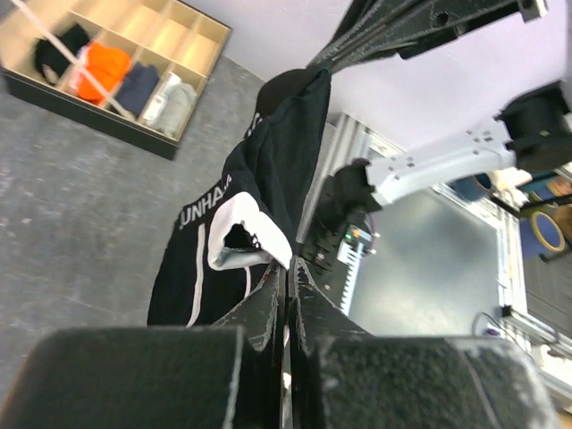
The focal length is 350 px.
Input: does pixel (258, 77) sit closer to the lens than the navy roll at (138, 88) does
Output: No.
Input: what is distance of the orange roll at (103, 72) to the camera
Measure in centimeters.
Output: 52.9 centimeters.
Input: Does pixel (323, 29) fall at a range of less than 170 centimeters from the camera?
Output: Yes.
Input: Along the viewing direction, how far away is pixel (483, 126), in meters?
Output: 0.474 meters.
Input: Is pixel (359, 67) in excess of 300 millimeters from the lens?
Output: Yes.
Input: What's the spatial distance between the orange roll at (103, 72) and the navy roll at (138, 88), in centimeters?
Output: 5.3 centimeters.
